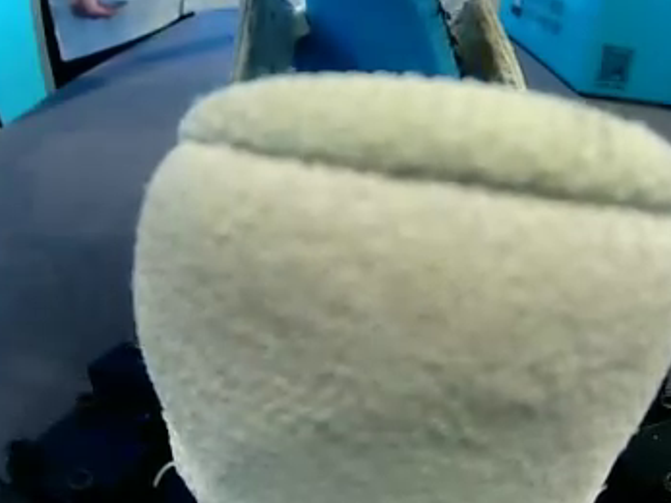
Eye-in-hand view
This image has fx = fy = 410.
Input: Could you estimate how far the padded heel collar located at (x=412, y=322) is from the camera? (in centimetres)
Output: roughly 3.8 cm
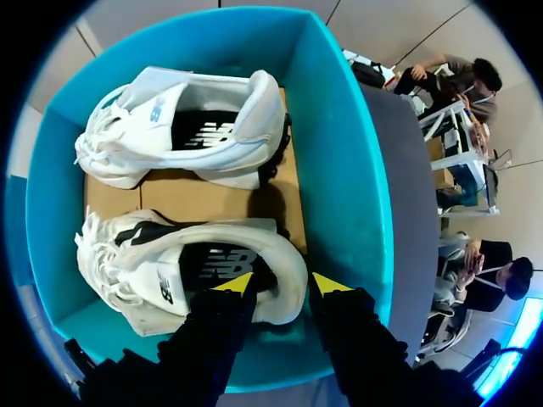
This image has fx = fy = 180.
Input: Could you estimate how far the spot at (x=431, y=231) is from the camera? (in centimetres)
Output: roughly 27.4 cm
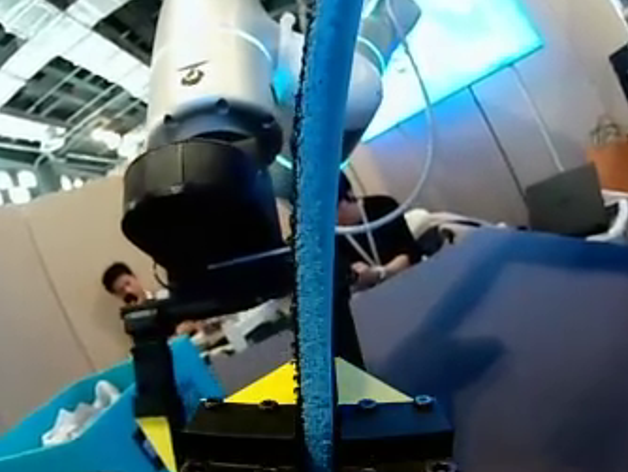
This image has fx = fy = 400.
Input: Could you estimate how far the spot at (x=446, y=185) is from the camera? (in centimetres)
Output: roughly 203.1 cm
